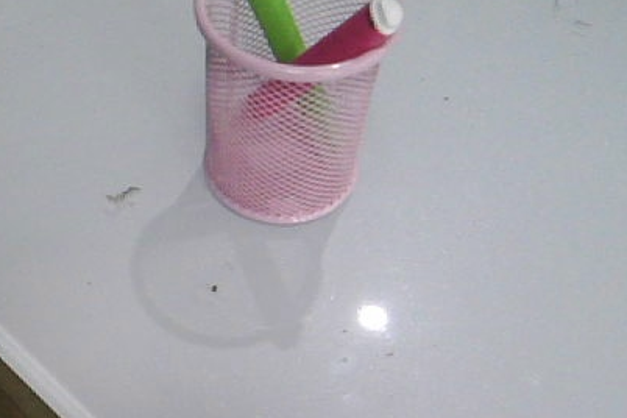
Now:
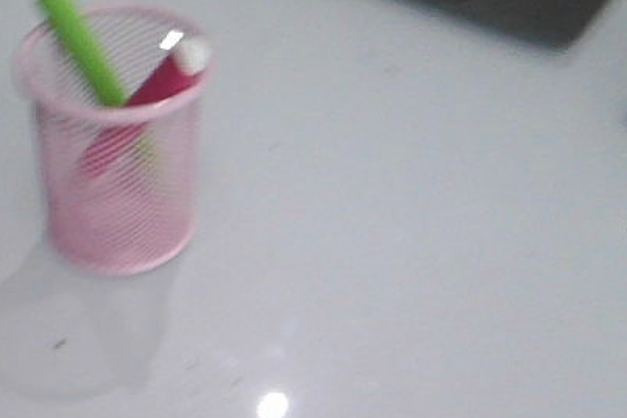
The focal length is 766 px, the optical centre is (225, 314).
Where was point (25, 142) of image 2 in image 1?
[188, 58]
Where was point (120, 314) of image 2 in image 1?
[273, 264]
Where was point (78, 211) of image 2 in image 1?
[243, 156]
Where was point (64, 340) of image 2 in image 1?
[216, 286]
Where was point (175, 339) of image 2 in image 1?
[326, 298]
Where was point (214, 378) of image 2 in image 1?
[362, 345]
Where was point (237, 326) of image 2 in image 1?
[391, 291]
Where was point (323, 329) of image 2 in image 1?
[481, 305]
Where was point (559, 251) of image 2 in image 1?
out of view
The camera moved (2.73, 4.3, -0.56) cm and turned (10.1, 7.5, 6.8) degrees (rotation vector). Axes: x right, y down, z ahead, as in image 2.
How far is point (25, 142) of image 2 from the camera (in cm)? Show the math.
Match in image 1: (188, 58)
Lens distortion: small
Without the rotation = (188, 58) rotated by (-10.1, -7.5, -6.8) degrees = (68, 210)
Shift in y = 210 - 142 = 68 px
Pixels from centre = 210 - 314 = -104 px
Depth = (focal length * move down - pixels from centre * move ahead) / shift = (766 * 4.3 - (-104) * (-0.56)) / 68 = (3293.8 - 58.24) / 68 = 3235.56 / 68 = 47.6 cm
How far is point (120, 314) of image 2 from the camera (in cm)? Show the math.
Match in image 1: (273, 264)
Lens distortion: small
Without the rotation = (273, 264) rotated by (-10.1, -7.5, -6.8) degrees = (174, 400)
Shift in y = 400 - 314 = 86 px
Pixels from centre = 400 - 314 = 86 px
Depth = (focal length * move down - pixels from centre * move ahead) / shift = (766 * 4.3 - 86 * (-0.56)) / 86 = (3293.8 - (-48.16)) / 86 = 3341.96 / 86 = 38.9 cm
